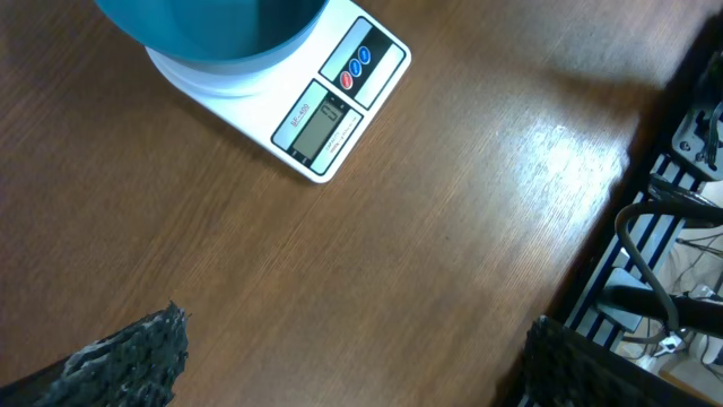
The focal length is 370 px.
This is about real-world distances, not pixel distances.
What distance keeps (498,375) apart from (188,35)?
0.41 metres

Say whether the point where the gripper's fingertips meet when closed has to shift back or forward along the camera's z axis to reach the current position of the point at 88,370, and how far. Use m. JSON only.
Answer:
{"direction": "back", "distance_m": 0.032}

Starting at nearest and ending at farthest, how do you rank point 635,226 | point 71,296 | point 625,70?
point 71,296 < point 635,226 < point 625,70

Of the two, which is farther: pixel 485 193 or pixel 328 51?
pixel 485 193

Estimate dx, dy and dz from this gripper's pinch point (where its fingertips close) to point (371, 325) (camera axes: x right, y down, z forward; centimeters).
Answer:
(0.9, 7.8, 24.5)

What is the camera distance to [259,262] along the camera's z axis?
32.9cm

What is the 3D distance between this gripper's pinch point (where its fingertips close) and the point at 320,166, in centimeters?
24.1

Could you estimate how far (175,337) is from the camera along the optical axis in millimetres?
90

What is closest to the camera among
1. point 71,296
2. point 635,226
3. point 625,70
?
point 71,296

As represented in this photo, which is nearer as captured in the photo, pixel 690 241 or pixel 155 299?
pixel 155 299

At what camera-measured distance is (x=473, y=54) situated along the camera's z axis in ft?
1.20

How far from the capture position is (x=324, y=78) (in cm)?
32.2

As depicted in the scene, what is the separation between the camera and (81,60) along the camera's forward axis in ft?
1.04

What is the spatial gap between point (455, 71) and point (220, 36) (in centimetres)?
21.8

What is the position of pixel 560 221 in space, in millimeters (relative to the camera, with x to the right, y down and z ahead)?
(203, 17, 372)

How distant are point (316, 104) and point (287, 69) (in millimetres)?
37

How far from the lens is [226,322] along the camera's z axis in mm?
322

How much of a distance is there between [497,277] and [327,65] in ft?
0.84

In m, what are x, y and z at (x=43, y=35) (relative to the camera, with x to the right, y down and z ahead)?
(-0.274, -0.145, 0.313)

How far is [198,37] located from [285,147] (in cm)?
10.9

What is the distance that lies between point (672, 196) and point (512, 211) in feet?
0.54

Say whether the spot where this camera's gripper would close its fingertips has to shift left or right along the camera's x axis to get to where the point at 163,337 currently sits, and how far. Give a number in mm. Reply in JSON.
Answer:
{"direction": "left", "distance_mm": 45}

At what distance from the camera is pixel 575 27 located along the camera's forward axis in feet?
1.26

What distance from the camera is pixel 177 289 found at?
0.32 m

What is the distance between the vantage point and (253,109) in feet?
1.02

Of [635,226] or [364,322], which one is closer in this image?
[364,322]

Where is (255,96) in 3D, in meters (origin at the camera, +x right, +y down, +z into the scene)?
(-0.090, -0.091, 0.310)
